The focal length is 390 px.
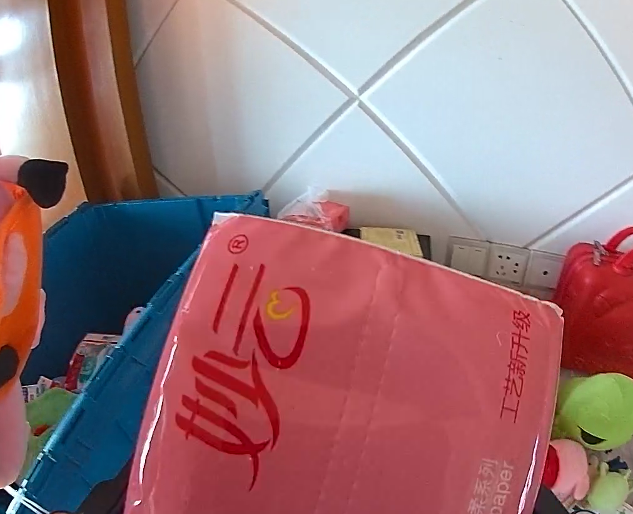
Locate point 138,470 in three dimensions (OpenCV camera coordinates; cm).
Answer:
(-3.7, 4.2, 6.4)

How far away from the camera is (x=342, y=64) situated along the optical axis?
626 mm

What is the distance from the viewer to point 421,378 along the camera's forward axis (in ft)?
0.244

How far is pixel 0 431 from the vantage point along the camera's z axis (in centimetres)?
14.1

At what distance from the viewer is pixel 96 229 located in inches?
27.70

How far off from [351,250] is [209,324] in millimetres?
34

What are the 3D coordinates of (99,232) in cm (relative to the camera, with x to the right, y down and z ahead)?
(-44.6, -7.0, 70.8)

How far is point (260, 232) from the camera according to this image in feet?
0.277

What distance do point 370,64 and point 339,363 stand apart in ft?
2.149

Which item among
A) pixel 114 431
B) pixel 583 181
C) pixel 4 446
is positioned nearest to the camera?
pixel 4 446

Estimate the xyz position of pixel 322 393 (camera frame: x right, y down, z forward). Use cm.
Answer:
(0.1, 2.7, 7.2)

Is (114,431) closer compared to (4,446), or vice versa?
(4,446)

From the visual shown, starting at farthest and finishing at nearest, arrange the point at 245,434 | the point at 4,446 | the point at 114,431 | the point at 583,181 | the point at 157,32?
the point at 157,32
the point at 583,181
the point at 114,431
the point at 4,446
the point at 245,434

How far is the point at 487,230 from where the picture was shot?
0.698 meters

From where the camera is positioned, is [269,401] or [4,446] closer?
[269,401]

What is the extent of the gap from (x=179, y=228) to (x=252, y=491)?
0.662 metres

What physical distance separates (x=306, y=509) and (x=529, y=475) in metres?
0.051

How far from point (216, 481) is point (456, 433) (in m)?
0.050

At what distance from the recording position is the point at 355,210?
75.9 cm

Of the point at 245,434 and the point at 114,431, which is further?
the point at 114,431

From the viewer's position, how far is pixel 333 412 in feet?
0.233

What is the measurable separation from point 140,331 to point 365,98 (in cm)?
53.6

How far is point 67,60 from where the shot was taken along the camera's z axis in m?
0.592
